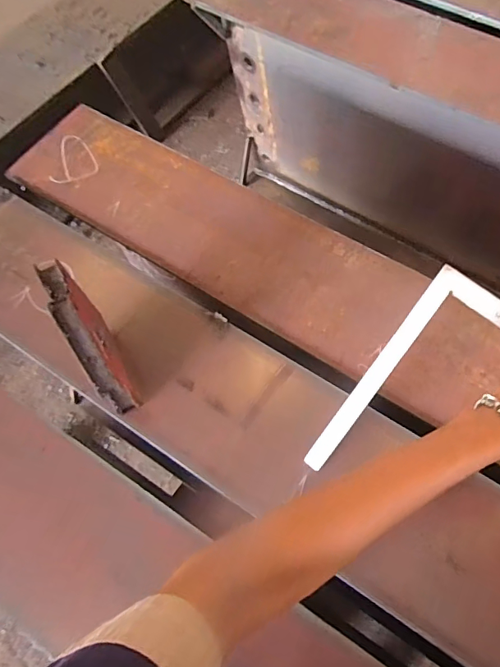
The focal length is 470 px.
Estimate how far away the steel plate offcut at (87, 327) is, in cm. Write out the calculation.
Edges: (44, 263), (133, 410)
Real size ≈ 20.1 cm
Size in the image = sqrt((133 - 44)^2 + (410 - 263)^2) = 172 px
Distance from the camera = focal length * real size / size in the image = 470 * 20.1 / 172 = 54.9 cm
